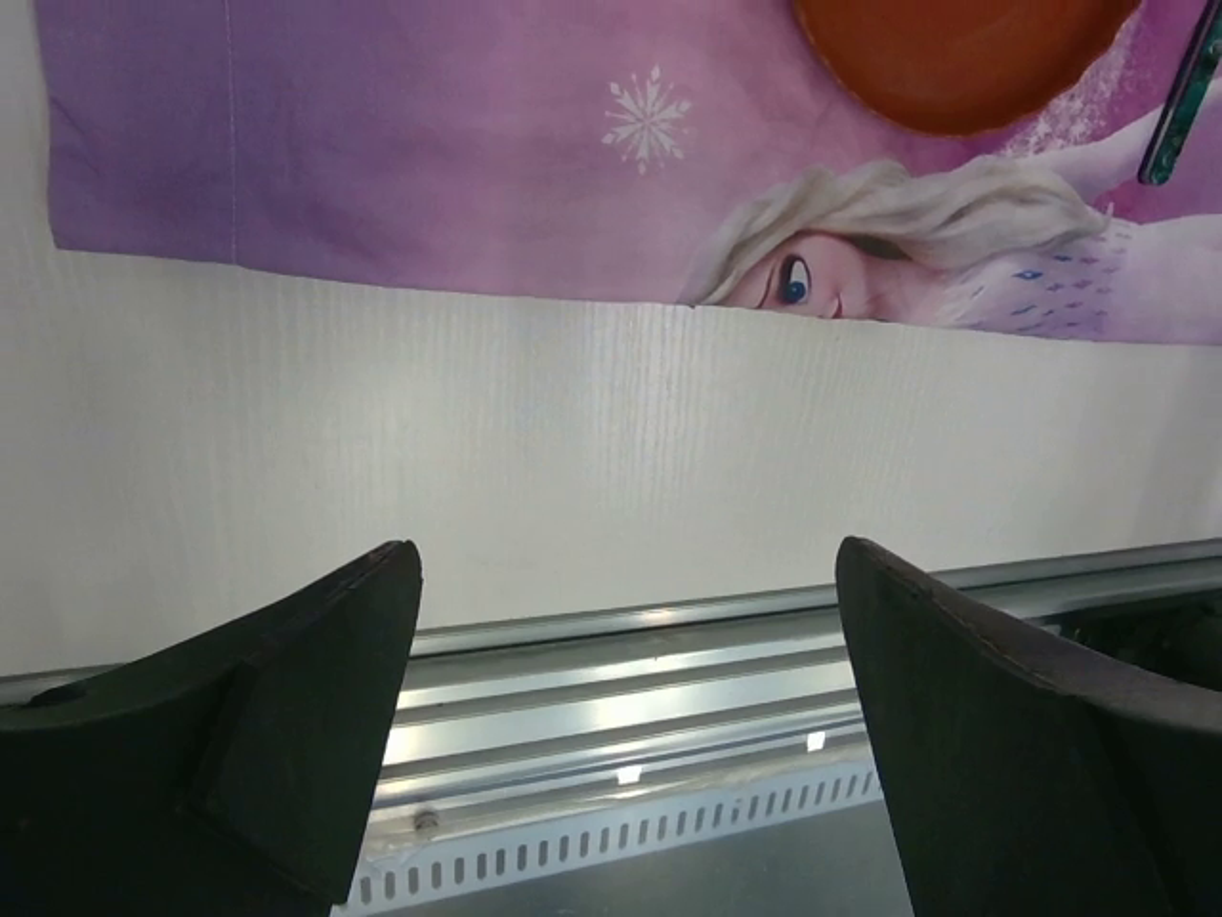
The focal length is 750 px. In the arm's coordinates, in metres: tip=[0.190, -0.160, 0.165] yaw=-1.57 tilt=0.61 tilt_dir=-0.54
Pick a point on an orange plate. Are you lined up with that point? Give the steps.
Orange plate: at (951, 67)
Spot straight below the gripper: (493, 379)
Gap right in the image ≈ 0.186 m
Gap up in the image ≈ 0.112 m
Image right, in the arm's axes = (cos(yaw), sin(yaw)) = (cos(-1.57), sin(-1.57)) = (0.001, -1.000)
Image up, in the arm's axes = (-sin(yaw), cos(yaw)) = (1.000, 0.001)
Move = gap right × image right + gap up × image up = 0.186 × (0.001, -1.000) + 0.112 × (1.000, 0.001) = (0.112, -0.186) m
New position = tip + move = (0.190, -0.160) + (0.112, -0.186) = (0.302, -0.346) m
Length of the move = √(0.112² + (-0.186)²) = 0.217 m
Lined up (within 0.02 m)? 0.217 ≥ 0.02, so no
